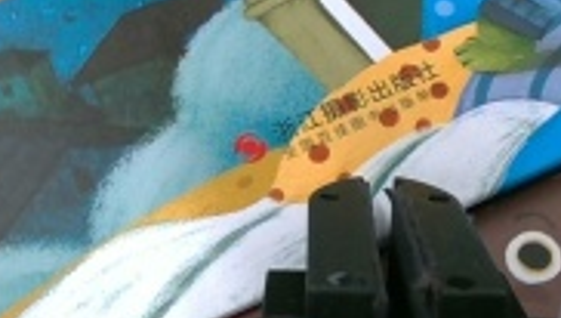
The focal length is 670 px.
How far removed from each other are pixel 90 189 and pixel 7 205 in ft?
0.043

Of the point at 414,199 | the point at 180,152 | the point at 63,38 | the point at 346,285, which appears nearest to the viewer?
the point at 346,285

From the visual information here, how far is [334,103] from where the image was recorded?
0.114m

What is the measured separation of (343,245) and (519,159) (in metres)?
0.042

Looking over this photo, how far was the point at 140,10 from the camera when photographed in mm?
133

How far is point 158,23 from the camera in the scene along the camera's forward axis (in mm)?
130

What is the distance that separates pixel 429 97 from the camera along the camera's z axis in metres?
0.112

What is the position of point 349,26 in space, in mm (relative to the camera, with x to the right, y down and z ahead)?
(13, -24, 125)

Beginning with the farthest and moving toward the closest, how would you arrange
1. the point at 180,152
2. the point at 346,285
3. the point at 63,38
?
the point at 63,38 → the point at 180,152 → the point at 346,285

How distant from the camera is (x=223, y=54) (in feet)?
0.406

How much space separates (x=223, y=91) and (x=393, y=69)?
1.17 inches

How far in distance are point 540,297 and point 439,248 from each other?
0.138 ft

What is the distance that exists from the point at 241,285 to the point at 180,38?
0.053m

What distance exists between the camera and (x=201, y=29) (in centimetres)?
12.8

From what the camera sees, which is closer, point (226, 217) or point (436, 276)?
point (436, 276)

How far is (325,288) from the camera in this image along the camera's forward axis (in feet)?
0.220

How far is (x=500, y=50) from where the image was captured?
0.117 m

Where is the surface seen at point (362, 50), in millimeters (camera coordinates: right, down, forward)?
(15, -19, 121)

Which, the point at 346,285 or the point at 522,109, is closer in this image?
the point at 346,285

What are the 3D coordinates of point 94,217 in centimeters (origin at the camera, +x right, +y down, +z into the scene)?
(-2.8, 0.9, 10.4)

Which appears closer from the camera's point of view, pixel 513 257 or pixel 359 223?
pixel 359 223

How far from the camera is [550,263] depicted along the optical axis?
109 mm

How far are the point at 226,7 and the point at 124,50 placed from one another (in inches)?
0.83
